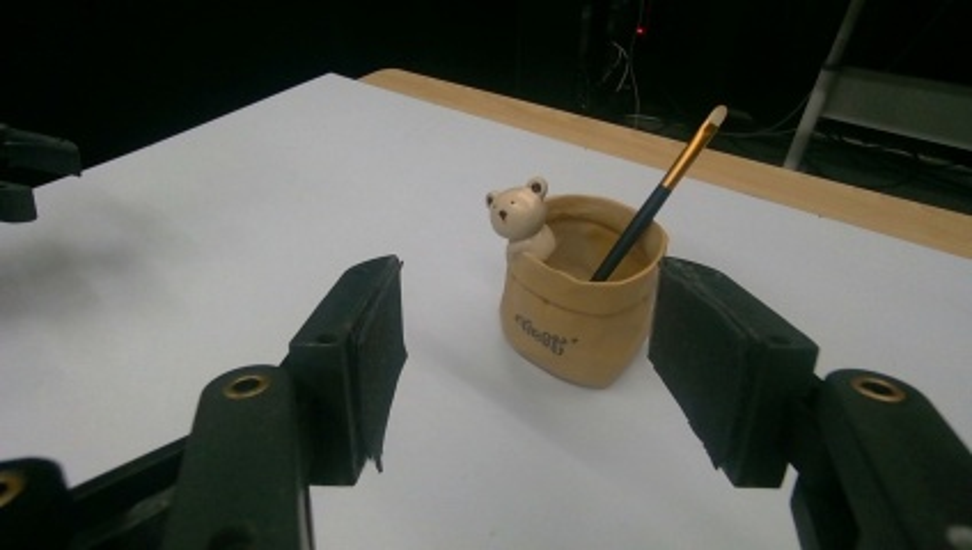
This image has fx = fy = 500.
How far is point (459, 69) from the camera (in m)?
1.545
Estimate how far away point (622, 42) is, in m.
1.864
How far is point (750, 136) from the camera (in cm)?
183.6
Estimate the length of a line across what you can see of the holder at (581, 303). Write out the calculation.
Physical span ≈ 9.7 cm
Edges: (540, 367), (587, 195)
Span in pixels = √((587 - 540)² + (367 - 195)²) = 178 px
